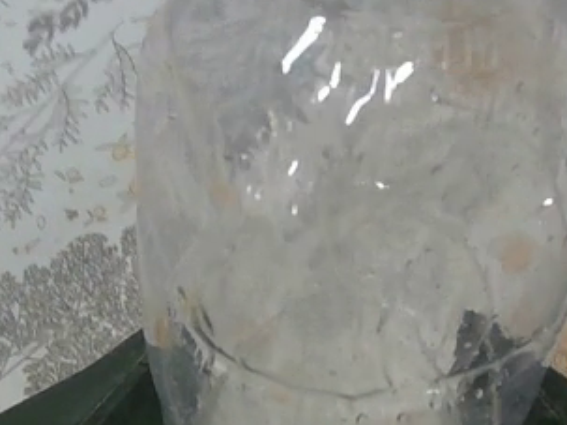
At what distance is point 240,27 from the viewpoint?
0.424m

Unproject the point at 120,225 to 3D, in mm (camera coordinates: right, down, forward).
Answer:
(-81, 7, 374)

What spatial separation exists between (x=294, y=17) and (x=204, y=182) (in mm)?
115

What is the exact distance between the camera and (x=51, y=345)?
0.348m

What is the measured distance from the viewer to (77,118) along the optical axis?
409 millimetres

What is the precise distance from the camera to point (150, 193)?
0.381 metres

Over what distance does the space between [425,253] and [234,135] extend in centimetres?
11.7

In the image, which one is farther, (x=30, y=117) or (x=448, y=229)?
(x=30, y=117)

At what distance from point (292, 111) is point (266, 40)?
2.06 inches

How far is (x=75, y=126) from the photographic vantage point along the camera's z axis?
1.332ft

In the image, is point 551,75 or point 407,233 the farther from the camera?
point 551,75

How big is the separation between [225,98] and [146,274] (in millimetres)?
106

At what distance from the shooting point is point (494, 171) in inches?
14.45

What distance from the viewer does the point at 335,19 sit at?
1.380ft

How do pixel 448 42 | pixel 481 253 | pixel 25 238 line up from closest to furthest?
1. pixel 481 253
2. pixel 25 238
3. pixel 448 42

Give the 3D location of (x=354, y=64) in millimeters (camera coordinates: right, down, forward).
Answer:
(39, -80, 403)

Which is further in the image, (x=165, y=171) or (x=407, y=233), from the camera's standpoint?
(x=165, y=171)

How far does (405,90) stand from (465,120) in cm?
3.6

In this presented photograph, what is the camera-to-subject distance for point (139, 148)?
15.55 inches

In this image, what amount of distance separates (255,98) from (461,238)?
5.24 inches

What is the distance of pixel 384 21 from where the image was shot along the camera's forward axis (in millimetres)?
418

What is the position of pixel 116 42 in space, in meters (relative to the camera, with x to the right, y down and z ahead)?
(-0.094, -0.097, 0.431)

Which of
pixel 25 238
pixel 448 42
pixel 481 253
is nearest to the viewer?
pixel 481 253
